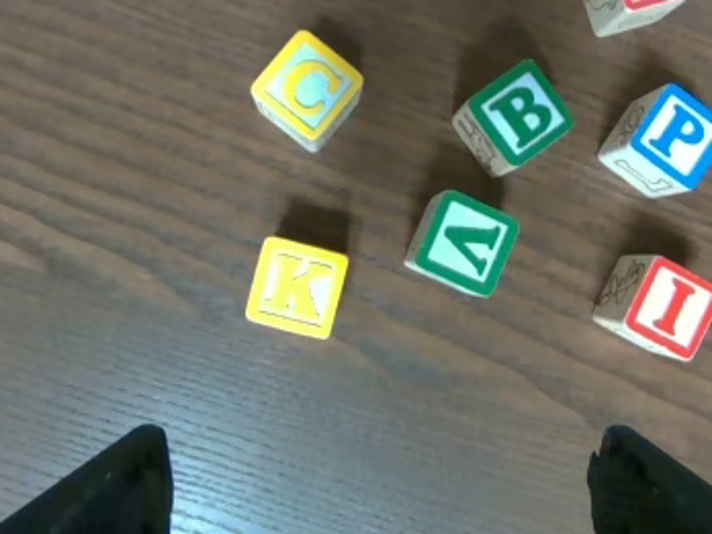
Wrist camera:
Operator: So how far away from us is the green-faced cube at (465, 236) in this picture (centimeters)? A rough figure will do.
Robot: 24
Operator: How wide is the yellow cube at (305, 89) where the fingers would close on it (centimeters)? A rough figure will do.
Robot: 3
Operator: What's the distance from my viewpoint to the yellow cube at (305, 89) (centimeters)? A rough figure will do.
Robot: 23
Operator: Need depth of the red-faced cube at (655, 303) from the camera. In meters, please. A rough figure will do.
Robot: 0.24
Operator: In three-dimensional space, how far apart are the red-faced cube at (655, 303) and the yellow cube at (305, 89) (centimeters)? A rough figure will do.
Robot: 15
